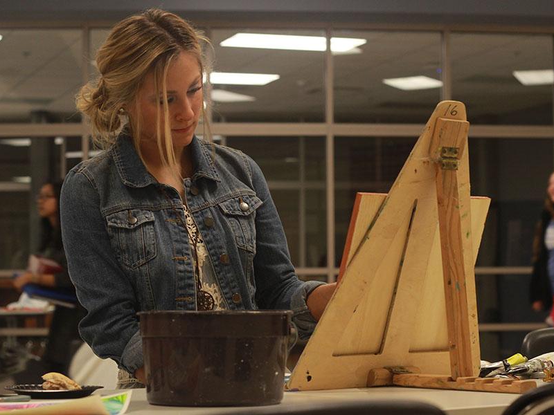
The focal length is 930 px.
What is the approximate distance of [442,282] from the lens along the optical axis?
163 centimetres

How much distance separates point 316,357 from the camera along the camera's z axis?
1.47 meters

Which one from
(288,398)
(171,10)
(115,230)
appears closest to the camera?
(288,398)

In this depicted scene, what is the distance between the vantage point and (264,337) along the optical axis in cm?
124

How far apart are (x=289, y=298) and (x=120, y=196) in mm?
390

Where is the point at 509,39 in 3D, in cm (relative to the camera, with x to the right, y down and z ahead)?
(197, -143, 787)

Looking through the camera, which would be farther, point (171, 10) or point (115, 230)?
point (171, 10)

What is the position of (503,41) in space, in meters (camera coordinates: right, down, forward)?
(1.93, -1.41, 7.87)

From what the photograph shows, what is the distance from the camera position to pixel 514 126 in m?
7.87

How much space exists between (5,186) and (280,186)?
2.32 metres

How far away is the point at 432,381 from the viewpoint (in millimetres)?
1517

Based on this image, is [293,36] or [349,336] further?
[293,36]

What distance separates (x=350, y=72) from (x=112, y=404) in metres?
6.75

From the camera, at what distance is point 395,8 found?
7.22m

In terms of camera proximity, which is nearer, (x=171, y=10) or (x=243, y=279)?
(x=243, y=279)

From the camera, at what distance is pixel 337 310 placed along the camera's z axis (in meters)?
1.47

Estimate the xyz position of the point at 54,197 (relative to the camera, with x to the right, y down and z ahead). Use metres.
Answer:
(-1.29, -0.06, 5.39)

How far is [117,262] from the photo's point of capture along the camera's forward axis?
1667 mm

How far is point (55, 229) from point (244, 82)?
290cm

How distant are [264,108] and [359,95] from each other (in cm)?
82

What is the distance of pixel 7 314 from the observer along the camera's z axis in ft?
24.2

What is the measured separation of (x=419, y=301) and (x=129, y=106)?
65cm

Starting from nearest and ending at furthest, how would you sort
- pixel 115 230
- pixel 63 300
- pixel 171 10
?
pixel 115 230 < pixel 63 300 < pixel 171 10
